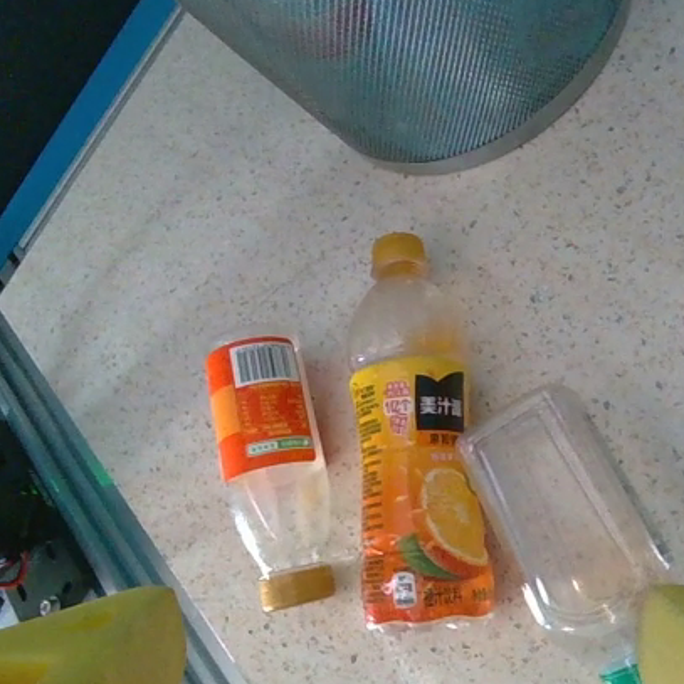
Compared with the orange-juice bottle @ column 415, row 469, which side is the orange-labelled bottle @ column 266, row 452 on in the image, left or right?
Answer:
Left
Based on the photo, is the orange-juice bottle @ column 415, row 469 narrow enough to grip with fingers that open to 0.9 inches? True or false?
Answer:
False
